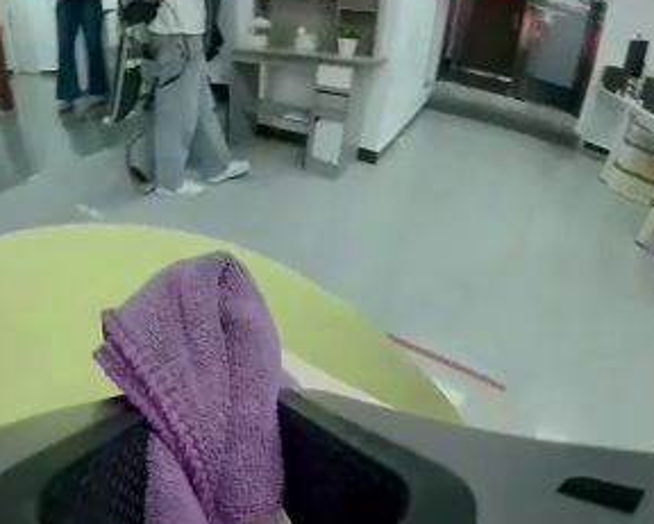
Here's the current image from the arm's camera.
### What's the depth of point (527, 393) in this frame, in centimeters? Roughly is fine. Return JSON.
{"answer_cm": 114}

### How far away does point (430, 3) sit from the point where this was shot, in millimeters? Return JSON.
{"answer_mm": 2506}

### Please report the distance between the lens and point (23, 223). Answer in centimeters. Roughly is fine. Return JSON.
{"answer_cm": 117}

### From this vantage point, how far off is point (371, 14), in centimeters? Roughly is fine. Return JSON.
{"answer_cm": 175}

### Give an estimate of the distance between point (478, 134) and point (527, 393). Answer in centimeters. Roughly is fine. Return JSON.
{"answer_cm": 285}

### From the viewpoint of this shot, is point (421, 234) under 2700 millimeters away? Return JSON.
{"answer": true}

